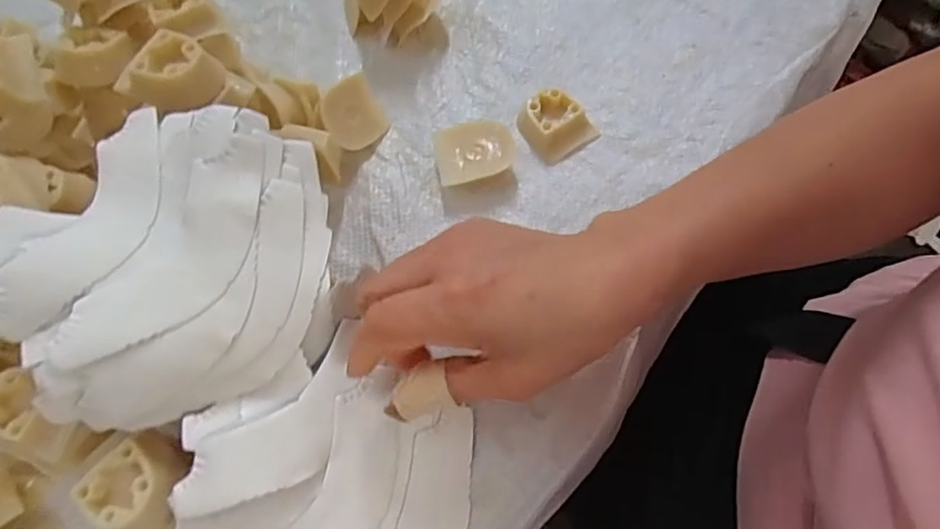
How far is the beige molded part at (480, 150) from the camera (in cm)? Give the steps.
Edges: (434, 154), (514, 154)
Real span ≈ 4.8 cm
Span in the image = 514 − 434 = 80 px
Focal length ≈ 590 px
Distance from the camera = focal length × real span ÷ span in the image = 590 × 4.8 ÷ 80 = 35.4 cm
